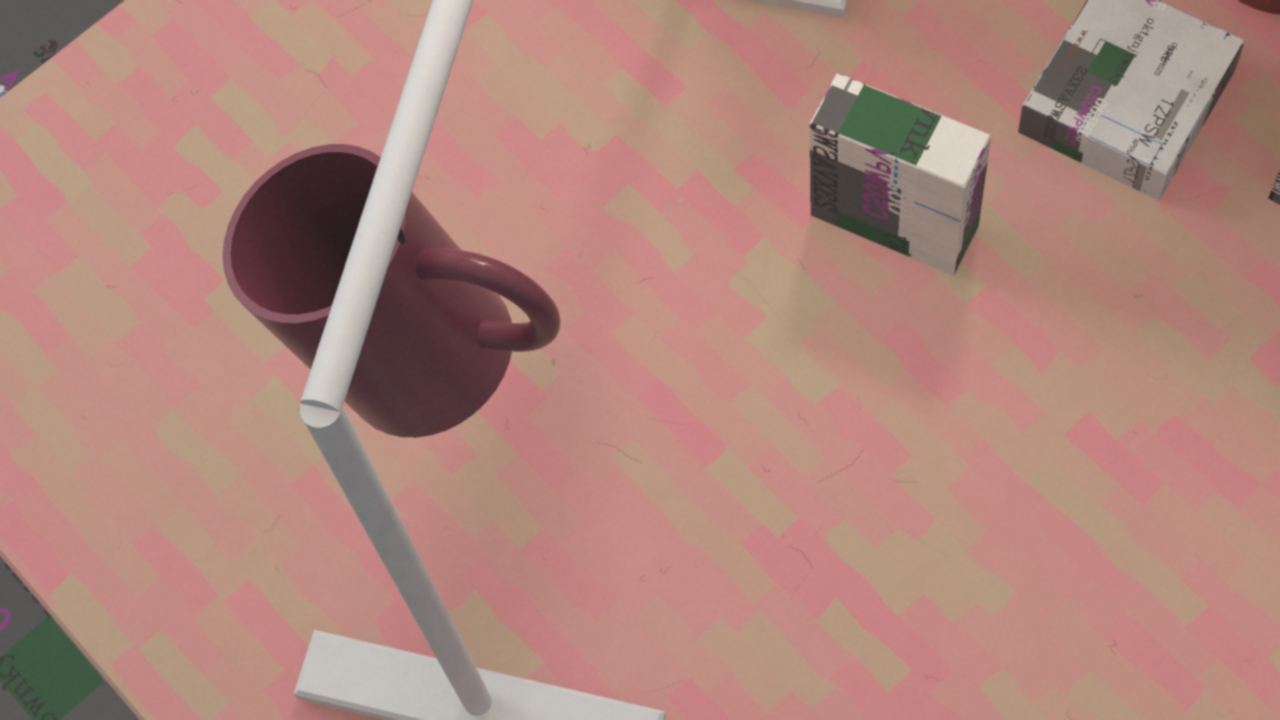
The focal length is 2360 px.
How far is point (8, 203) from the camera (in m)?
1.146
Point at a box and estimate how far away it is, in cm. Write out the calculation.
Position in the image: (1131, 90)
Opposite edges: (1056, 50), (1204, 121)
Size in pixels = √((1204 - 1056)² + (121 - 50)²) = 164 px
Real size ≈ 7.6 cm
Distance from the camera = focal length × real size / size in pixels = 2360 × 7.6 / 164 = 109.4 cm
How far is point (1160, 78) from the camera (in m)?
1.096
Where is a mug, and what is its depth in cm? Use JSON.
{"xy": [420, 306], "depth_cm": 77.1}
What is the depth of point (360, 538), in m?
1.066
